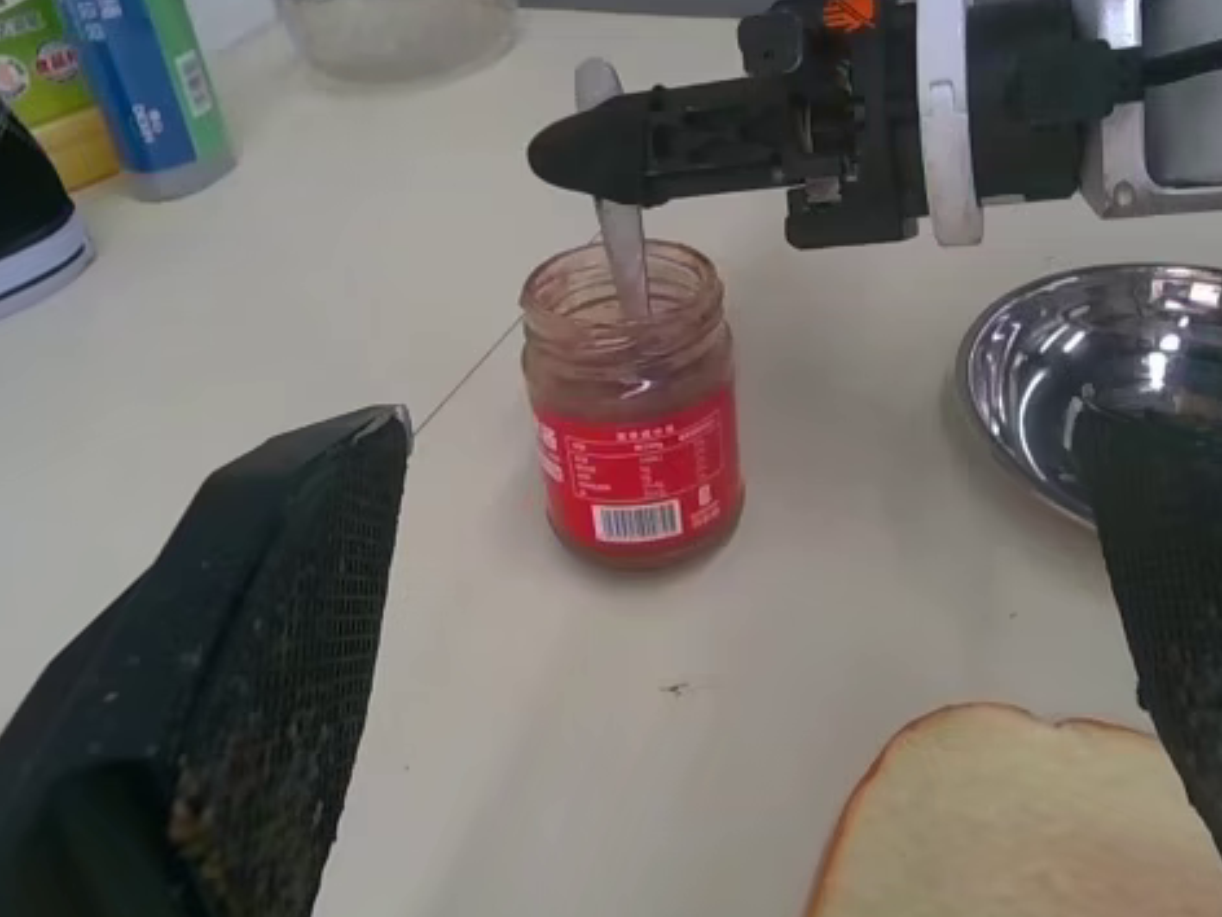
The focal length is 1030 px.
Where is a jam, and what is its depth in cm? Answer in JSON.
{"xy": [630, 402], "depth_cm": 24.9}
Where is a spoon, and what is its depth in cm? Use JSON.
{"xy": [620, 249], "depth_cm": 26.3}
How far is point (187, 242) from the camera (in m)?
0.491
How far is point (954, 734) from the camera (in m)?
0.228
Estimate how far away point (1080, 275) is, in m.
0.343
